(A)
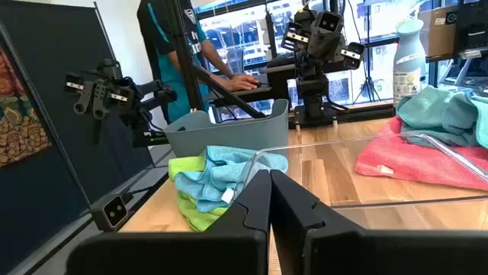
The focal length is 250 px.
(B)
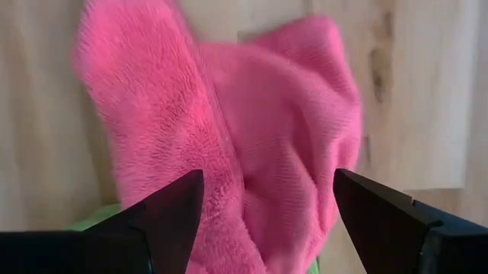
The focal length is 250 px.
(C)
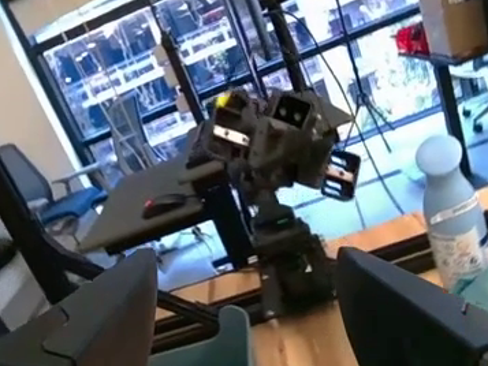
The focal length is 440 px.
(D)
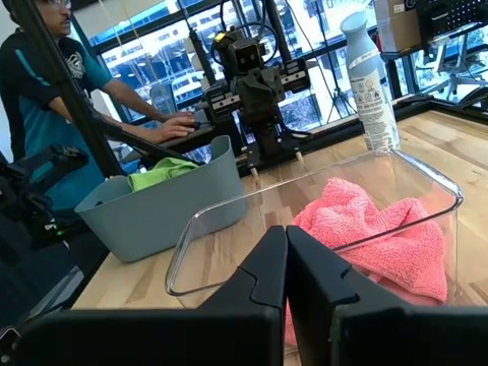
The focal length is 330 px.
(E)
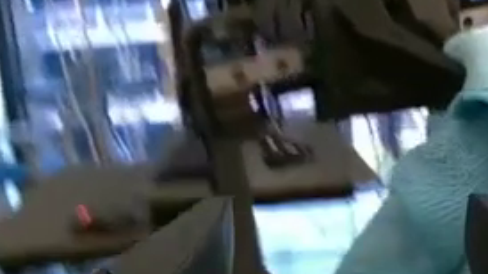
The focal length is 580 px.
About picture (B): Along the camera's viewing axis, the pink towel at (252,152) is 0.14 m out.
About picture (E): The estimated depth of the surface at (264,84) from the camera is 0.26 m.
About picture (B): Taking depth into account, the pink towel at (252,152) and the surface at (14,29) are 0.16 m apart.
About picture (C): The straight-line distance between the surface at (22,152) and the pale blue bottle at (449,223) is 3.61 m.
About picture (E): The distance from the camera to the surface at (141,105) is 3.69 m.
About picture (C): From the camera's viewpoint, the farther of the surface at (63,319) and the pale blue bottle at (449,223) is the pale blue bottle at (449,223).
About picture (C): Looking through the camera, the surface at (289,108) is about 0.53 m away.
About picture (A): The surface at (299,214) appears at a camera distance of 0.07 m.
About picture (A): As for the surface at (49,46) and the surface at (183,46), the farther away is the surface at (49,46).
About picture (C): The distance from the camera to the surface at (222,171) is 1.12 m.
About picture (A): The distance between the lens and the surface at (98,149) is 2.38 m.
